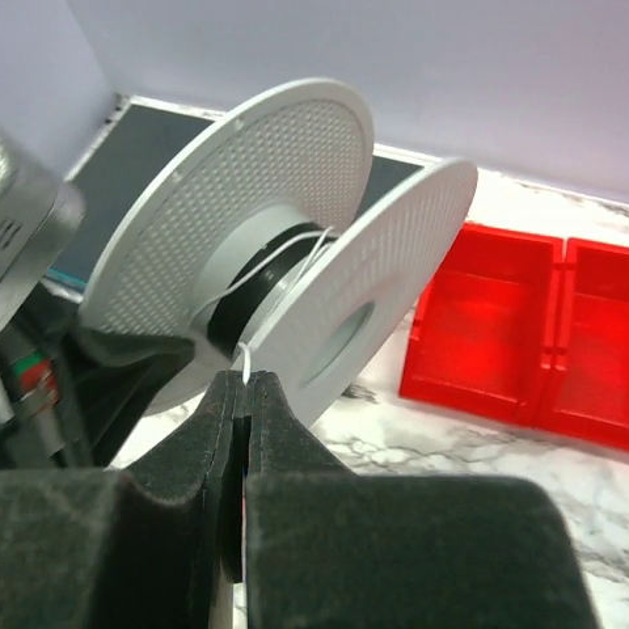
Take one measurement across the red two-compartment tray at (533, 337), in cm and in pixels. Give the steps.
Real span ≈ 18.1 cm
Edges: (542, 429), (580, 240)
Apparent span = sqrt((580 - 542)^2 + (429 - 240)^2) = 193 px
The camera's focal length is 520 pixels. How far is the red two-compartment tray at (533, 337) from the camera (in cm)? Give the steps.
Depth = focal length * real span / apparent span = 520 * 18.1 / 193 = 48.8 cm
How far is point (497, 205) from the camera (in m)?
0.61
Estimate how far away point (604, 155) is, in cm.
55.9
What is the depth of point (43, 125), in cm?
76.7
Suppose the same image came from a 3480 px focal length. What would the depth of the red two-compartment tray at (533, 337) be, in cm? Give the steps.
Depth = focal length * real span / apparent span = 3480 * 18.1 / 193 = 326.4 cm
